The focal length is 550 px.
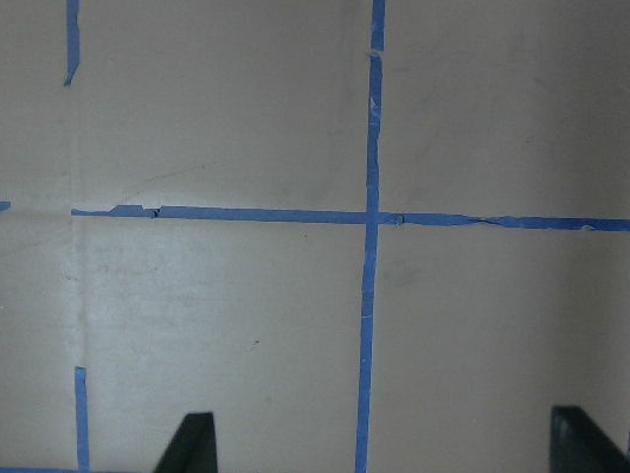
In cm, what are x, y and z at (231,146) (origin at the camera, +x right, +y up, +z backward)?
(-6.8, 7.4, -44.9)

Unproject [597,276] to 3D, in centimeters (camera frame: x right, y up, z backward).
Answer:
(23.7, -3.4, -44.9)

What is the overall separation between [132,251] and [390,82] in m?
0.256

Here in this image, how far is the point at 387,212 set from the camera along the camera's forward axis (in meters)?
0.451

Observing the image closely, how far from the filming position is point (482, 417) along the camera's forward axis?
0.475 meters

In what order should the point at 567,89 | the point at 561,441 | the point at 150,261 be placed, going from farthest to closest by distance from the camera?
1. the point at 150,261
2. the point at 567,89
3. the point at 561,441

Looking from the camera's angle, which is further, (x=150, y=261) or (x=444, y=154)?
(x=150, y=261)

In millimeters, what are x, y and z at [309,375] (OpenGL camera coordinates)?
(-4, -120, -478)

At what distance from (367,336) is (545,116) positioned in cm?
23.3

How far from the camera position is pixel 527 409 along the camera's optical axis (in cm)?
47.2

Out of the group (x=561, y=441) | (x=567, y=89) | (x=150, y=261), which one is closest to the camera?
(x=561, y=441)

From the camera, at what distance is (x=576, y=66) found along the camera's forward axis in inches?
16.62

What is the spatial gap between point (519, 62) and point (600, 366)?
10.51 inches

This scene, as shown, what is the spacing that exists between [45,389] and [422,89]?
1.353 feet

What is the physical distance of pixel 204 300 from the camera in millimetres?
472

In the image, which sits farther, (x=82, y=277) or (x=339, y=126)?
(x=82, y=277)

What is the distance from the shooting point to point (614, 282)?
449 mm

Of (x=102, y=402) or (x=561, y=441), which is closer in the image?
(x=561, y=441)

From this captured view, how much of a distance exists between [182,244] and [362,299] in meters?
0.158

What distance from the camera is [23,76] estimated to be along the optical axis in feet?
1.476

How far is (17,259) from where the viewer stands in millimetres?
476

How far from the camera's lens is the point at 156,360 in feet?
1.588

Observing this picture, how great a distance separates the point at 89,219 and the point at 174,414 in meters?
0.183
